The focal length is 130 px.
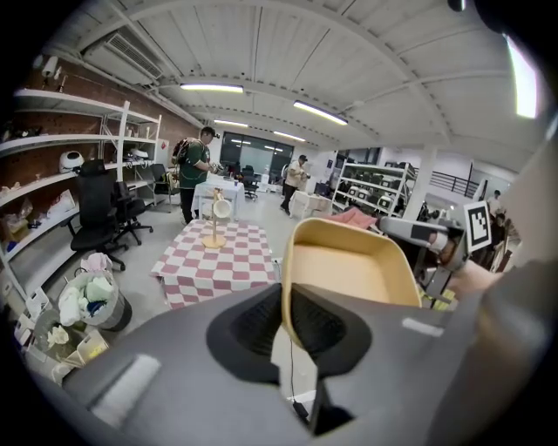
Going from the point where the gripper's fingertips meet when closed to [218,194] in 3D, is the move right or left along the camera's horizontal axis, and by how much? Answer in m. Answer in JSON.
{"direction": "left", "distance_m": 0.364}

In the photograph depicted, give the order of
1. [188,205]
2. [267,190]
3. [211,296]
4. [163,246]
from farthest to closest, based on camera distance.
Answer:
[267,190] → [188,205] → [163,246] → [211,296]

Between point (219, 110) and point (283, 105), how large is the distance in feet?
7.297

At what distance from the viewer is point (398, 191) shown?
75.91 inches

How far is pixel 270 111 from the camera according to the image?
3.192 meters

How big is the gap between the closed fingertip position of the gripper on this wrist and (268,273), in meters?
0.601

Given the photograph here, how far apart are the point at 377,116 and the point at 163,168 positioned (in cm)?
468.8

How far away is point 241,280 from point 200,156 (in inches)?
70.93

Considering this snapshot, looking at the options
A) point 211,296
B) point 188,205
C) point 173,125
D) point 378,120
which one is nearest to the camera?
point 211,296

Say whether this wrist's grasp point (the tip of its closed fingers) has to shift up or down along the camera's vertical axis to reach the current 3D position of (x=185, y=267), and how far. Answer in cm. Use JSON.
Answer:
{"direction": "down", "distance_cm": 17.3}

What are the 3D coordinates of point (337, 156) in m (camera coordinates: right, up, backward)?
(3.259, 3.857, -6.877)

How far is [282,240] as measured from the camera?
2.433 metres

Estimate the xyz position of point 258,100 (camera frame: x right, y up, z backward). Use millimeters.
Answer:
(-604, 3132, -2631)

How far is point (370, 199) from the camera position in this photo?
2692mm

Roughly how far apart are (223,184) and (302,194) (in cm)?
185.4

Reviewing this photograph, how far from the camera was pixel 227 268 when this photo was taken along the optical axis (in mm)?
625

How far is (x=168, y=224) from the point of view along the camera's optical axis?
1.891 meters

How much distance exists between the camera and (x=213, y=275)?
558 millimetres

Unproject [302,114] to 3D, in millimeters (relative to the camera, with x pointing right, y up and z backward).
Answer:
(563, 3035, -3065)

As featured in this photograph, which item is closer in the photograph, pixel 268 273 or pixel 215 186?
pixel 268 273

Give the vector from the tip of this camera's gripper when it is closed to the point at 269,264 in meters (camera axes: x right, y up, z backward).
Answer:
(-0.079, -0.192, -0.628)

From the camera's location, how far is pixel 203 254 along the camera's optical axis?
66.6cm

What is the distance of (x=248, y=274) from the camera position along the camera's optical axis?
626 mm

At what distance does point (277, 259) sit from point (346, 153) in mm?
8314

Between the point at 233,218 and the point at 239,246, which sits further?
the point at 233,218

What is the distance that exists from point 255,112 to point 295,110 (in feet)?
4.604

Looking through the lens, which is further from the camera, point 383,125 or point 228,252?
point 383,125
